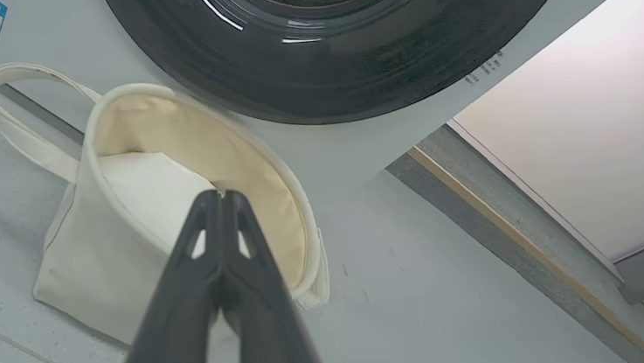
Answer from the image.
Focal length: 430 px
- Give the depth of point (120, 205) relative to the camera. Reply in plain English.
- The estimated depth of point (120, 205) from the camera is 36.0 cm.
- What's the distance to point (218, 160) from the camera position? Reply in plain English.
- The z-distance from the camera to point (218, 160) is 60.8 cm.
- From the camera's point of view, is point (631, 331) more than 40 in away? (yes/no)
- Yes.
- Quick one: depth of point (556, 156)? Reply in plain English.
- The distance from the camera to point (556, 156) is 182.7 cm.
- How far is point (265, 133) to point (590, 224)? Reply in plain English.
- The actual distance between point (265, 133) and point (590, 224) is close to 190.7 cm.
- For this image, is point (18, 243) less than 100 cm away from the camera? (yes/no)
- Yes.
